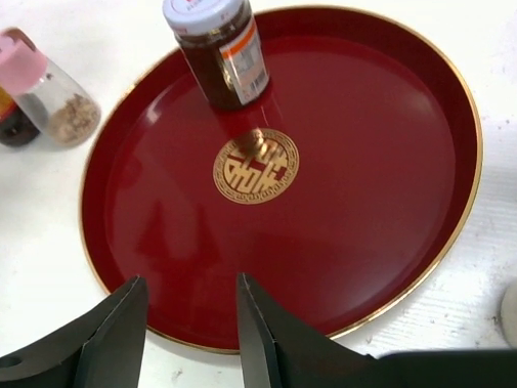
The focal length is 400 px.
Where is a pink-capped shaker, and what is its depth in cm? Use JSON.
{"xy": [49, 95], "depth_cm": 37.1}
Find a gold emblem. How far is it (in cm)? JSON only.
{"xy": [256, 166], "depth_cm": 32.3}
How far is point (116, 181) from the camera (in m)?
0.372
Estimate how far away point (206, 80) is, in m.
0.330
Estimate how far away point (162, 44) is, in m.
0.437
